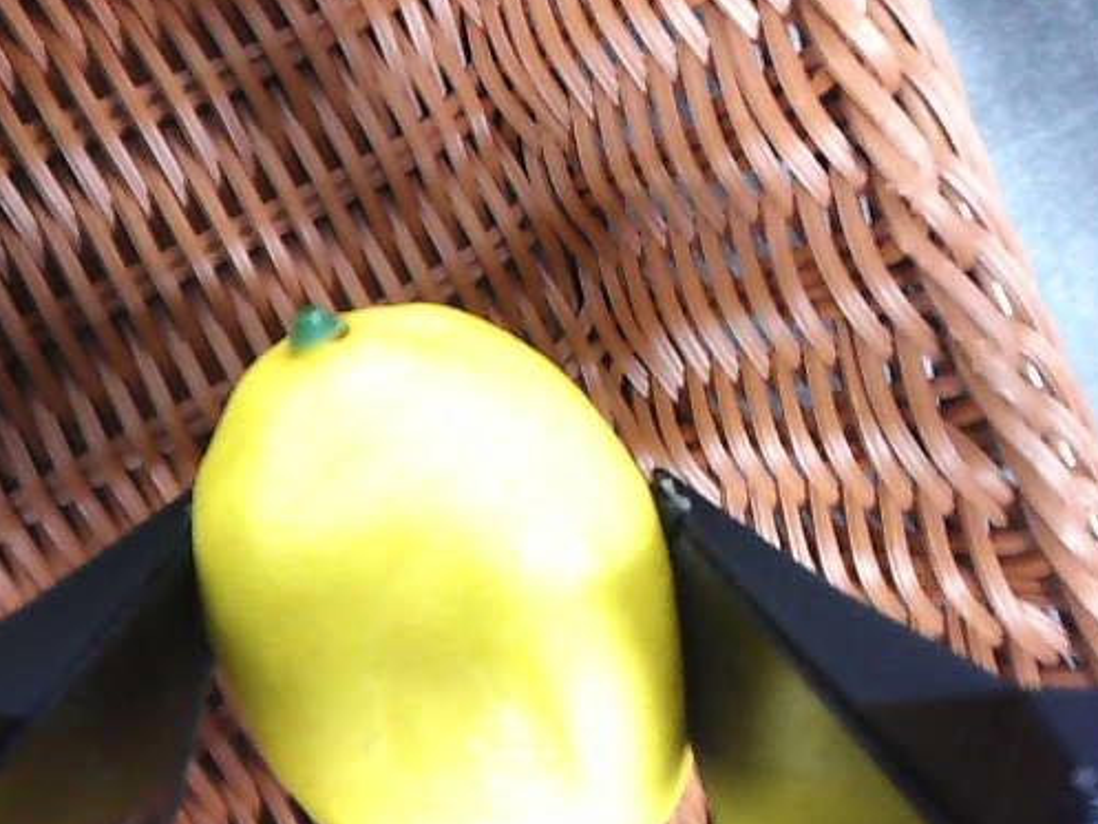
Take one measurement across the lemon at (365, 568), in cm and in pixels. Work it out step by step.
True span ≈ 5.1 cm
Opposite edges: (199, 568), (668, 568)
Apparent span = 668 − 199 = 469 px
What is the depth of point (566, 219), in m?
0.156
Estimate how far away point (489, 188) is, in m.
0.158
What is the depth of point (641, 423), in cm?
15.8
